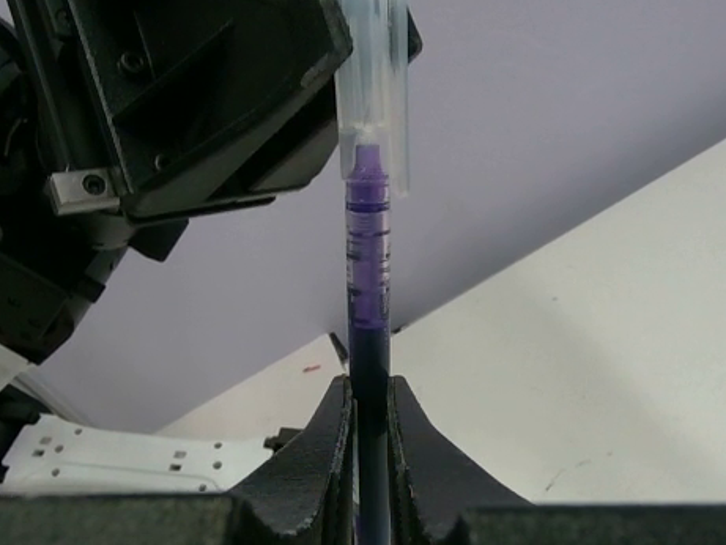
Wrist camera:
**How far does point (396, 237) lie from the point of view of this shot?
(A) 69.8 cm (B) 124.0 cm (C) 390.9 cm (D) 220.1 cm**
A

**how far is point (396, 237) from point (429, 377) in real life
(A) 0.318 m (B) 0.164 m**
B

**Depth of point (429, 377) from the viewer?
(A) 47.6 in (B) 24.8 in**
B

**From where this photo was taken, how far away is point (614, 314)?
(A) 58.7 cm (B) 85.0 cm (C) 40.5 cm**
A

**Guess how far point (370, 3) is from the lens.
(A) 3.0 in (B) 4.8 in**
B

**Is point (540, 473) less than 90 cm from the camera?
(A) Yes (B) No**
A

